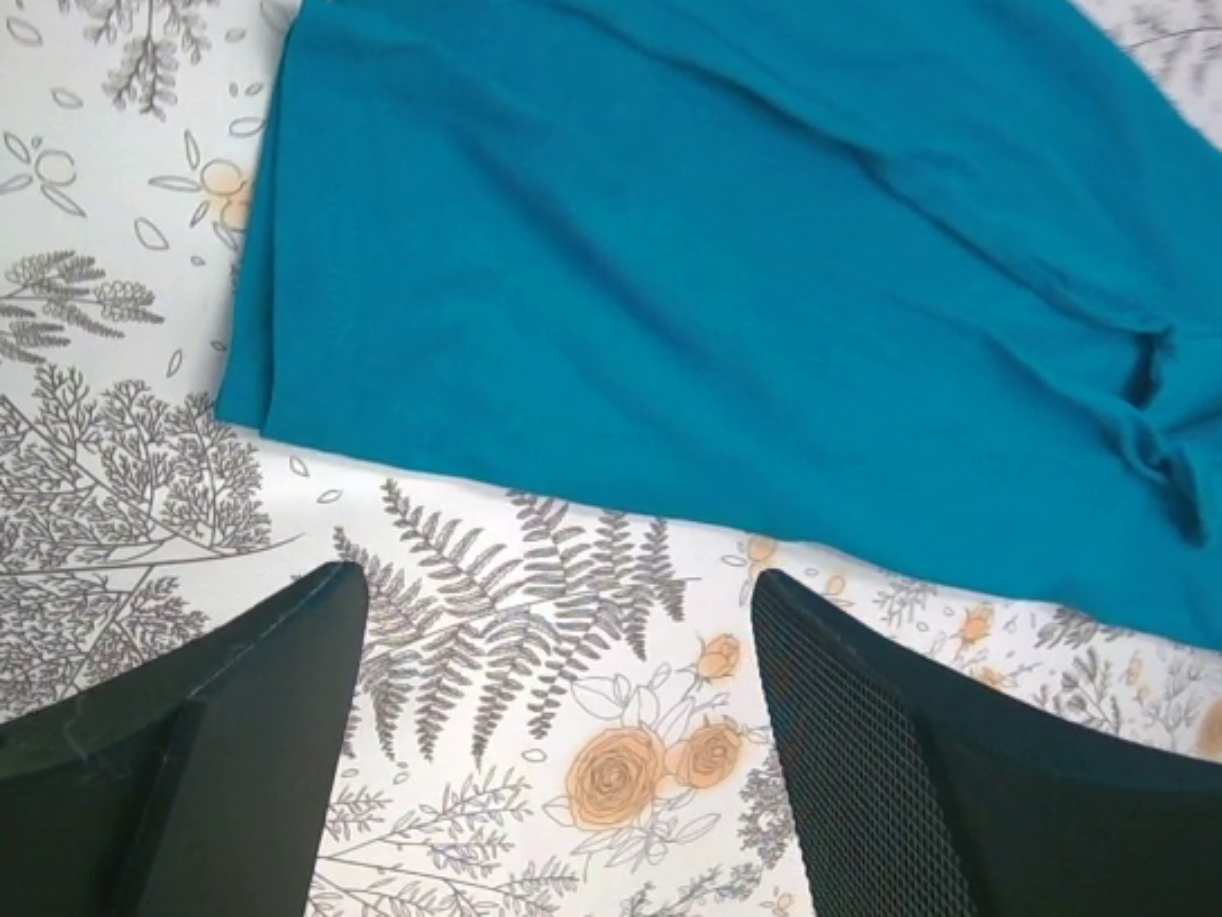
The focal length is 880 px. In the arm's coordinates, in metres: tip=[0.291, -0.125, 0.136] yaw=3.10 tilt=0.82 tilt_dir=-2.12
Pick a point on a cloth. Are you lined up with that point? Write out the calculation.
Cloth: pixel (744, 243)
Spot straight below the gripper: (364, 473)
Error right in the image ≈ 0.126 m
Error up in the image ≈ 0.068 m
Image right, in the arm's axes = (cos(yaw), sin(yaw)) = (cos(3.10), sin(3.10)) = (-0.999, 0.042)
Image up, in the arm's axes = (-sin(yaw), cos(yaw)) = (-0.042, -0.999)
Move = error right · image right + error up · image up = 0.126 · (-0.999, 0.042) + 0.068 · (-0.042, -0.999) = (-0.129, -0.063) m
New position = tip + move = (0.291, -0.125) + (-0.129, -0.063) = (0.162, -0.188) m
Distance to move = √((-0.129)² + (-0.063)²) = 0.144 m
Lined up (within 0.02 m)? 0.144 ≥ 0.02, so no
